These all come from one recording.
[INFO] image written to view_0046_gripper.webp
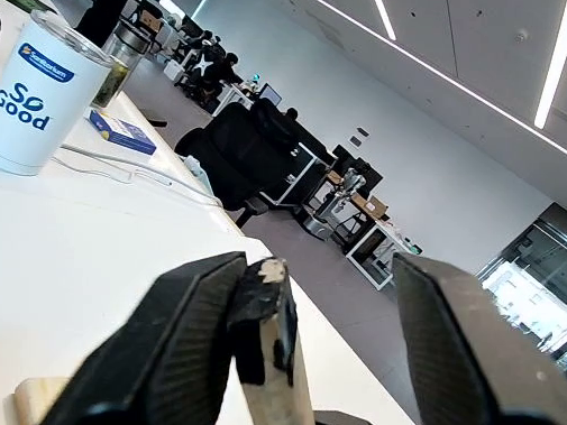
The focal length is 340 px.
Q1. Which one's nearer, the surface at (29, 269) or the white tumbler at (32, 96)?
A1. the surface at (29, 269)

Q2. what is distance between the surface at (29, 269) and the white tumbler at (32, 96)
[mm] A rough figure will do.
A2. 190 millimeters

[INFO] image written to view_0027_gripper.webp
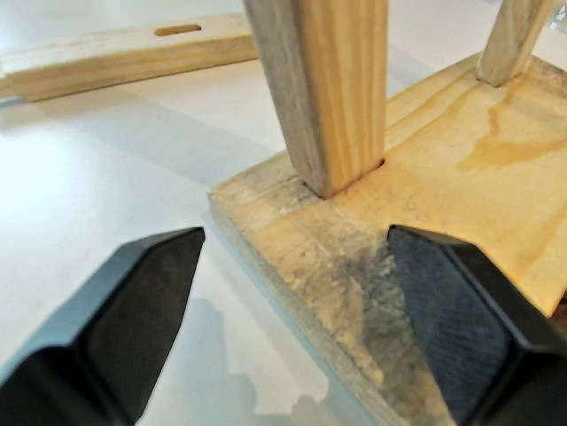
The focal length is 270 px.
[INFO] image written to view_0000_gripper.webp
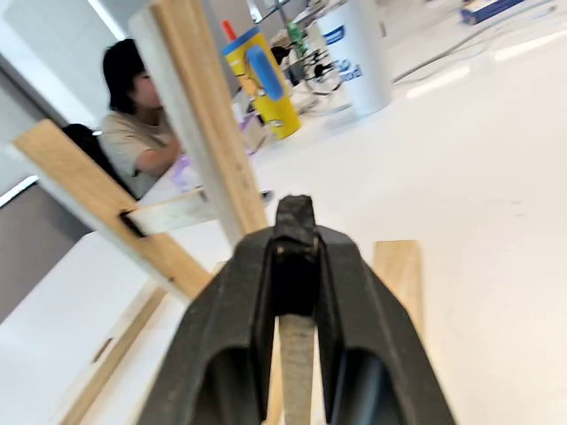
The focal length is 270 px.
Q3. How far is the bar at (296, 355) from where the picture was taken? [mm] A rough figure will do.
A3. 93 millimeters

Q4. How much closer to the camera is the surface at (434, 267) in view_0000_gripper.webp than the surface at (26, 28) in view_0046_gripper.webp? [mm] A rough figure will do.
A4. 169 millimeters

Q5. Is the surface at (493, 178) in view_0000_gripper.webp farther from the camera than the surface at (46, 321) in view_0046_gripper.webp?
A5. no

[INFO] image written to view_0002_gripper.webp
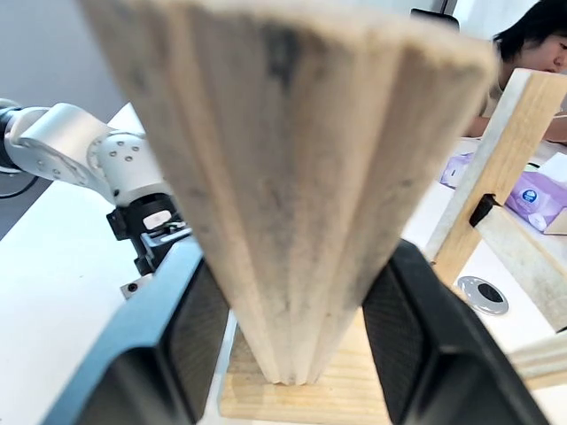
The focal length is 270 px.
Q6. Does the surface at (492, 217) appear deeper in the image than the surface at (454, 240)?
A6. no

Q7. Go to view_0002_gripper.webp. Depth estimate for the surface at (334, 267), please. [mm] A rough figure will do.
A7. 64 millimeters

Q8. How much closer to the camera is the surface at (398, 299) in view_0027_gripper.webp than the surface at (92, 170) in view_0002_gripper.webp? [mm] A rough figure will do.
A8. 141 millimeters

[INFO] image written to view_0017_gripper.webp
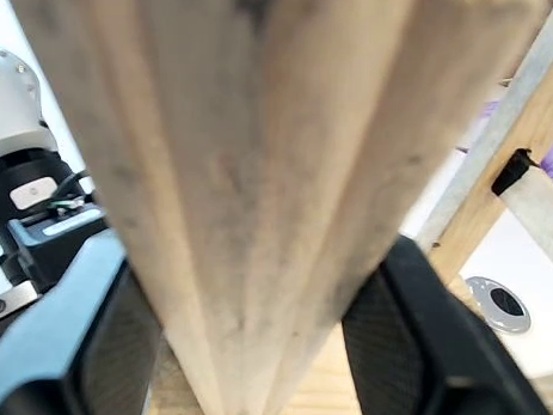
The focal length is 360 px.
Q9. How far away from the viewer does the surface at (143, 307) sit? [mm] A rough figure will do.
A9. 68 millimeters

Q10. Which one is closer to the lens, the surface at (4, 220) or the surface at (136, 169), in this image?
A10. the surface at (136, 169)

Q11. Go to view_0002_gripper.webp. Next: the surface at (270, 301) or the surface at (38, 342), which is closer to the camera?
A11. the surface at (270, 301)

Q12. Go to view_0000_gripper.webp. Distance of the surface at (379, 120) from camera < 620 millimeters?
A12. yes

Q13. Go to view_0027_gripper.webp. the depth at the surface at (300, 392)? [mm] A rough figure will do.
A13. 98 millimeters

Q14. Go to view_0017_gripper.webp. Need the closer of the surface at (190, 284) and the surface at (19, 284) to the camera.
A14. the surface at (190, 284)

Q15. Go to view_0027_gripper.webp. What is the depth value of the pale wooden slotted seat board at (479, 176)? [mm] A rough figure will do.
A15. 123 millimeters

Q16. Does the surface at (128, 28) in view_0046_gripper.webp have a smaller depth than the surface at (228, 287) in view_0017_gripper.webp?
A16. no

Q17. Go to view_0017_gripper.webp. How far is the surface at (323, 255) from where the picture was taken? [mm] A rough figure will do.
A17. 63 millimeters

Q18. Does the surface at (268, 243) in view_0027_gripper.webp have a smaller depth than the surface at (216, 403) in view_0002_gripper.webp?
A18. yes

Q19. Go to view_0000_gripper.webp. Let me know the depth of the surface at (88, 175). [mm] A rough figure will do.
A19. 230 millimeters

